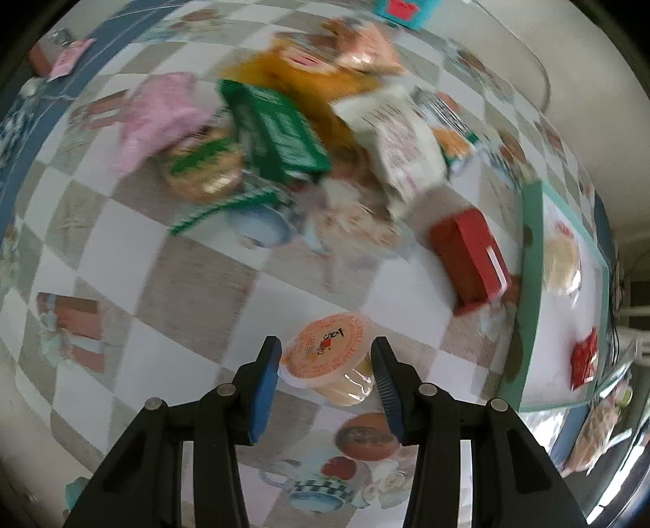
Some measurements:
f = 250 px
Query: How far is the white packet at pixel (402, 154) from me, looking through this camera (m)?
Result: Looks like 0.135 meters.
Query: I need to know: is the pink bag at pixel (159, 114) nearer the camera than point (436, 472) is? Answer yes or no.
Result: no
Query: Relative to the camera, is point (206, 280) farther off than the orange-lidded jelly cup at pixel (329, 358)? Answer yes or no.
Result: yes
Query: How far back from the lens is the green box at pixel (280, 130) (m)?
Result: That's 0.112 meters.
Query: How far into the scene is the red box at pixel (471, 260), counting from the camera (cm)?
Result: 13.7 centimeters, roughly.
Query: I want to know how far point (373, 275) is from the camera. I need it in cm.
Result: Close to 15.3 centimeters.
